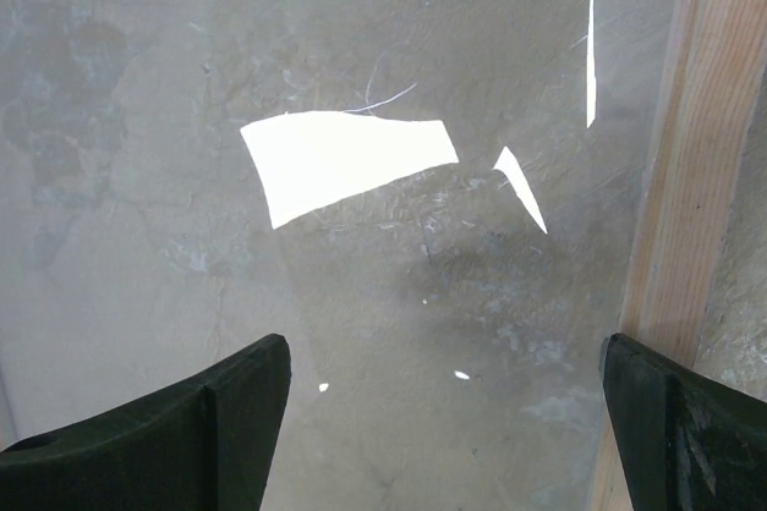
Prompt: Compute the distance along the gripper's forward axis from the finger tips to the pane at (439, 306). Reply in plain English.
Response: For the fingertips to be even with the pane at (439, 306), the arm must advance 2.6 cm.

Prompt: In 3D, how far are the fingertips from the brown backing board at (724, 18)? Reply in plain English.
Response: The straight-line distance between the gripper tips and the brown backing board at (724, 18) is 10.7 cm.

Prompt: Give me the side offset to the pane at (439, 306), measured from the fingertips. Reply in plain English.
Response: The sideways correction needed to align the end effector with the pane at (439, 306) is 0.2 cm left.

